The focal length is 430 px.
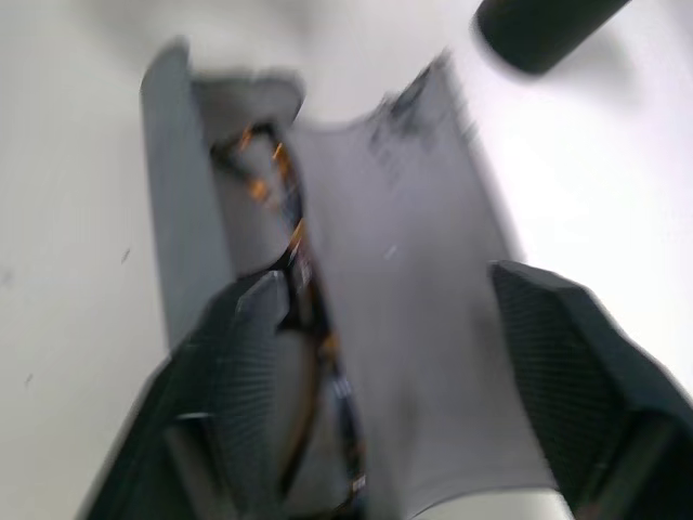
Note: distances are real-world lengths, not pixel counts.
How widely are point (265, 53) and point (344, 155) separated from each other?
62 mm

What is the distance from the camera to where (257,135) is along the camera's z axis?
0.585ft

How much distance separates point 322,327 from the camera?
5.86 inches

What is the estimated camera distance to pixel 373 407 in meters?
0.141

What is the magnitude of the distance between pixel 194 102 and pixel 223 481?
4.17 inches

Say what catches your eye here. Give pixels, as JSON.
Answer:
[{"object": "wire-framed glasses", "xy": [299, 324]}]

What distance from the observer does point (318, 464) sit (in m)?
0.134

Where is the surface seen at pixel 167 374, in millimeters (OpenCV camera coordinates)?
(-26, 17, 64)

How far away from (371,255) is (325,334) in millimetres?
38

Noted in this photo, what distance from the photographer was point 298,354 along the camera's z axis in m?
0.143

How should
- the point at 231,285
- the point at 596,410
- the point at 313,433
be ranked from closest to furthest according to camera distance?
the point at 596,410, the point at 231,285, the point at 313,433

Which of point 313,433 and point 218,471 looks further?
point 313,433

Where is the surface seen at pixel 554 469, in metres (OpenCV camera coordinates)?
(0.037, 0.036, 0.073)

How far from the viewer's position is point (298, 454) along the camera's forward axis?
13.3 centimetres

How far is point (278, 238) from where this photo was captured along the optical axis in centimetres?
16.2

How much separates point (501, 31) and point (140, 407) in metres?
0.267

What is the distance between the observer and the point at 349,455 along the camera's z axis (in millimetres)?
135

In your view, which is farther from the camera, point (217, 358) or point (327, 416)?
point (327, 416)
